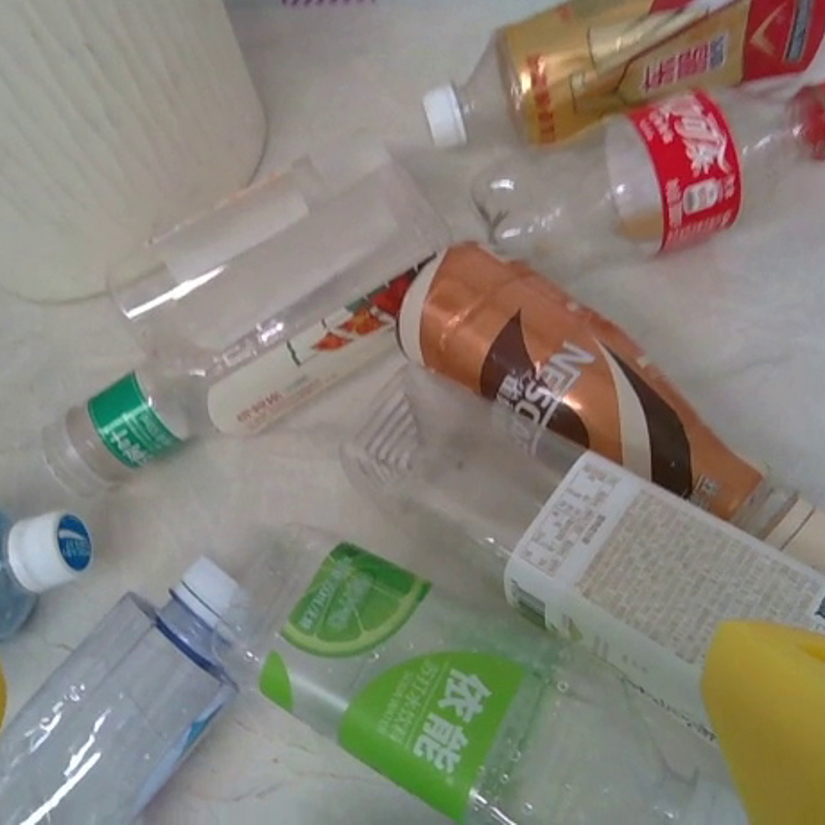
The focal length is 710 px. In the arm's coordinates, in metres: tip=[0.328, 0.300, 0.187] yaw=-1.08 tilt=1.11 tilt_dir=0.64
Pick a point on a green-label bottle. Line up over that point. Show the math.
Green-label bottle: pixel (429, 729)
Where the gripper would land: (477, 782)
Gap right in the image ≈ -0.011 m
Gap up in the image ≈ 0.013 m
Image right, in the arm's axes = (cos(yaw), sin(yaw)) = (cos(-1.08), sin(-1.08)) = (0.471, -0.882)
Image up, in the arm's axes = (-sin(yaw), cos(yaw)) = (0.882, 0.471)
Move = gap right · image right + gap up · image up = -0.011 · (0.471, -0.882) + 0.013 · (0.882, 0.471) = (0.006, 0.016) m
Target = tip + move = (0.328, 0.300) + (0.006, 0.016) = (0.334, 0.316) m
Distance to move = √(0.006² + 0.016²) = 0.017 m
Lined up already (within 0.02 m)? 0.017 < 0.02, so yes
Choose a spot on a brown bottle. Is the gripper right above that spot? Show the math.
Brown bottle: pixel (580, 386)
Where the gripper would land: (477, 782)
Gap right in the image ≈ 0.048 m
Gap up in the image ≈ 0.115 m
Image right, in the arm's axes = (cos(yaw), sin(yaw)) = (cos(-1.08), sin(-1.08)) = (0.471, -0.882)
Image up, in the arm's axes = (-sin(yaw), cos(yaw)) = (0.882, 0.471)
Move = gap right · image right + gap up · image up = 0.048 · (0.471, -0.882) + 0.115 · (0.882, 0.471) = (0.124, 0.012) m
Target = tip + move = (0.328, 0.300) + (0.124, 0.012) = (0.452, 0.312) m
Distance to move = √(0.124² + 0.012²) = 0.125 m
Lined up (within 0.02 m)? 0.125 ≥ 0.02, so no
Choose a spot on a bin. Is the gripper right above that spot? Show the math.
Bin: pixel (42, 126)
Where the gripper would land: (477, 782)
Gap right in the image ≈ -0.165 m
Gap up in the image ≈ 0.274 m
Image right, in the arm's axes = (cos(yaw), sin(yaw)) = (cos(-1.08), sin(-1.08)) = (0.471, -0.882)
Image up, in the arm's axes = (-sin(yaw), cos(yaw)) = (0.882, 0.471)
Move = gap right · image right + gap up · image up = -0.165 · (0.471, -0.882) + 0.274 · (0.882, 0.471) = (0.164, 0.275) m
Target = tip + move = (0.328, 0.300) + (0.164, 0.275) = (0.492, 0.575) m
Distance to move = √(0.164² + 0.275²) = 0.320 m
Lined up (within 0.02 m)? 0.320 ≥ 0.02, so no
